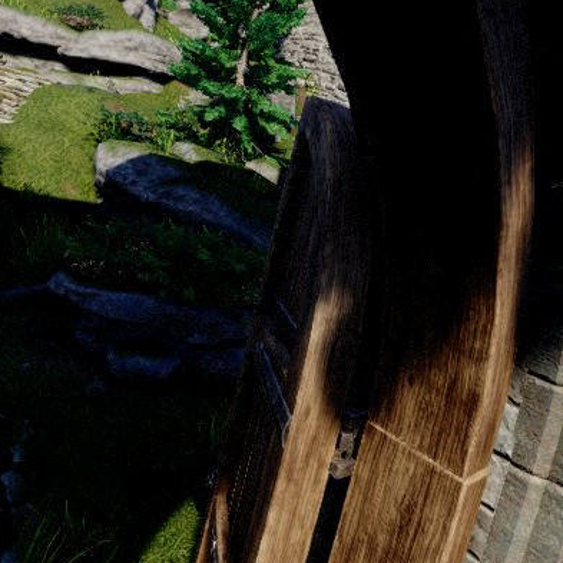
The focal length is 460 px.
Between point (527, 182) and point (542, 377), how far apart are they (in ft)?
2.02

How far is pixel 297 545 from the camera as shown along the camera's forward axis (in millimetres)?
1821

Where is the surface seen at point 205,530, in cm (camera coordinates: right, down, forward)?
(-47, 160, 310)

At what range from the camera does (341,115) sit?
2240 millimetres

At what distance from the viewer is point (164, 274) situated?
616 cm

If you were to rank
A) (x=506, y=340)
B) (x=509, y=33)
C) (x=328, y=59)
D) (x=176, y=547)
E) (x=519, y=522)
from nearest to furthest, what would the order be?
(x=509, y=33) → (x=506, y=340) → (x=519, y=522) → (x=176, y=547) → (x=328, y=59)

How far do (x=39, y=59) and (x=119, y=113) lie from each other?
26.3ft

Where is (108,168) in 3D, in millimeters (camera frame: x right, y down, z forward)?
(-3804, -2557, 10503)

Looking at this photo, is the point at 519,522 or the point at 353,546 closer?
the point at 519,522

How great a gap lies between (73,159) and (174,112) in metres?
2.90

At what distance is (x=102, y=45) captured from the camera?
16975 millimetres

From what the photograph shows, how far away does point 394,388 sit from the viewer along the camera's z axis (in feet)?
5.23

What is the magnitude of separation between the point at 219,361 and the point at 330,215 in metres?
5.11

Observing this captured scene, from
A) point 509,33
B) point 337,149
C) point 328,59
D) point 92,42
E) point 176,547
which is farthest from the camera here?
point 328,59

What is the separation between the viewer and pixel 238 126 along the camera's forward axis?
12.1m

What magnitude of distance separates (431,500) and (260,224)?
25.2ft

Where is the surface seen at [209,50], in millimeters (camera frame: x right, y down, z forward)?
(-1871, -6225, 12239)

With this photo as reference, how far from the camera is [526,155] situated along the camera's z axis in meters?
1.10

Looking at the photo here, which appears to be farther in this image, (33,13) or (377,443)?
(33,13)

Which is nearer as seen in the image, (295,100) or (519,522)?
(519,522)

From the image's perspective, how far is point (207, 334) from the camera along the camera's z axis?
653 cm

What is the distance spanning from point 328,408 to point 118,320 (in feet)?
17.7

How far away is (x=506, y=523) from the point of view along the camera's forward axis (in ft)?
4.84
